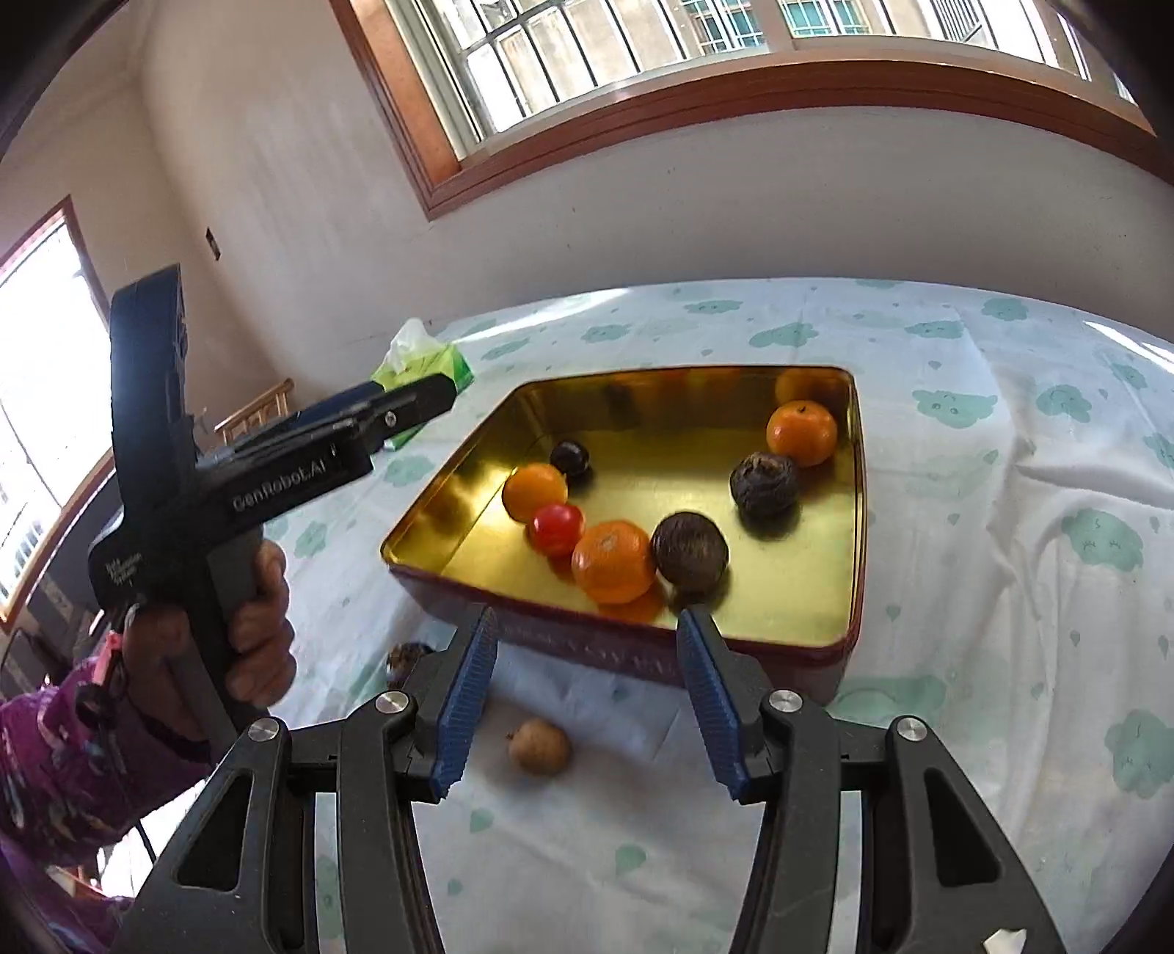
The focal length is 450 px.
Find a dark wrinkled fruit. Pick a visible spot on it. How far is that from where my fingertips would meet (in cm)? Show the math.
Where the fingertips would meet: pixel (587, 624), depth ~ 12.9 cm
Dark wrinkled fruit: pixel (690, 551), depth ~ 19.7 cm
Ahead = object depth - fingertip depth = 19.7 - 12.9 = 6.8 cm
Right of the fingertips ~ 4.7 cm
Down from the fingertips ~ -1.3 cm
Distance = sqrt(ahead**2 + right**2 + down**2) = sqrt(6.8**2 + 4.7**2 + (-1.3)**2) = 8.4 cm
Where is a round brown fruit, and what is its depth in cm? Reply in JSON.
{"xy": [540, 746], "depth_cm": 15.5}
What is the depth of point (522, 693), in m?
0.197
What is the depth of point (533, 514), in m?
0.265
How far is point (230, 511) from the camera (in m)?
0.110
